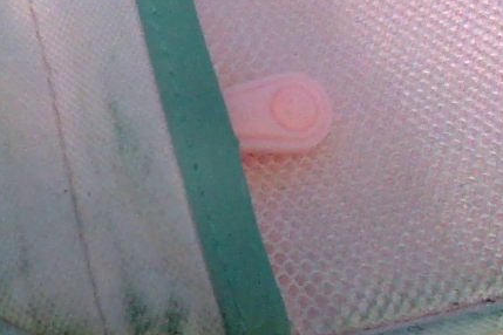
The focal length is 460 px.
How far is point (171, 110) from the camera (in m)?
0.07
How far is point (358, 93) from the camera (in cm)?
7.8
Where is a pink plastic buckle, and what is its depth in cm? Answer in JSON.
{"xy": [281, 113], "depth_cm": 7.6}
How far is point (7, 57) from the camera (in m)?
0.08
